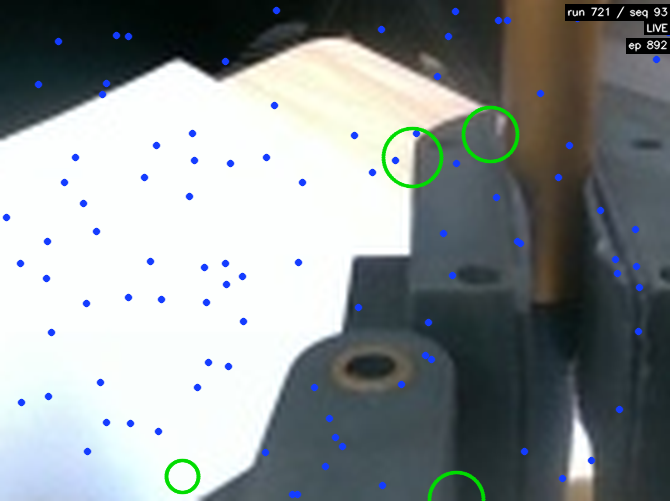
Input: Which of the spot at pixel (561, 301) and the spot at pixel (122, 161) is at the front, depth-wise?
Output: the spot at pixel (561, 301)
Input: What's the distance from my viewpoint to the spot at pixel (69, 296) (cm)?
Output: 44.2 centimetres
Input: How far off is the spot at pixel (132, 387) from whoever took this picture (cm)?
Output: 39.6 centimetres
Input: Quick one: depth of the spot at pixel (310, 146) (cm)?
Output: 50.2 centimetres
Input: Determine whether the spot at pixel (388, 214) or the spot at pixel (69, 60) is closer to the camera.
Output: the spot at pixel (388, 214)
